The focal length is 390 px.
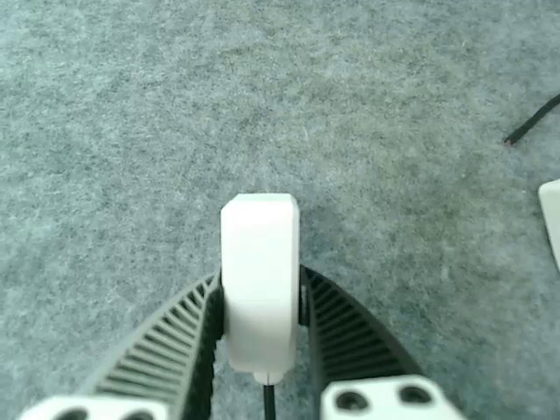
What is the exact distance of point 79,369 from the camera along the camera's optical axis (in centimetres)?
15.5

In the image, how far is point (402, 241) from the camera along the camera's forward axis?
6.83 inches

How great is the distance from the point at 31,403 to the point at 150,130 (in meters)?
0.124

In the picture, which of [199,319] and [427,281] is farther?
[427,281]

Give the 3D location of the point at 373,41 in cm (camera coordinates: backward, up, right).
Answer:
(-21.1, 9.0, 5.0)

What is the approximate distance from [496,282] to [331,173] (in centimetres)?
8.4

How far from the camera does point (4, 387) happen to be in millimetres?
153

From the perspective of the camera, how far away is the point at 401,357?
3.42 inches

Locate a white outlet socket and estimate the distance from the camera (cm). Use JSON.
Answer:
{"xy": [260, 263], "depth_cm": 11.3}

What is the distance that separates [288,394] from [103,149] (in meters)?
0.137

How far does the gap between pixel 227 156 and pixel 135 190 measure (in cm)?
4.5

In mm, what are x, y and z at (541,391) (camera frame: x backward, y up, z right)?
(-153, -70, 102)

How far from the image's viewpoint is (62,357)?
15.6cm

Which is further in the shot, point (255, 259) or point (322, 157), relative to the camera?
point (322, 157)

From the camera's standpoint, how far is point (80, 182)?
7.17 inches

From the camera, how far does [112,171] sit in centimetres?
18.4

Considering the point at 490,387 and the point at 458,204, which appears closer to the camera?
the point at 490,387

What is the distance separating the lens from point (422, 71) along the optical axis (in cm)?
20.5
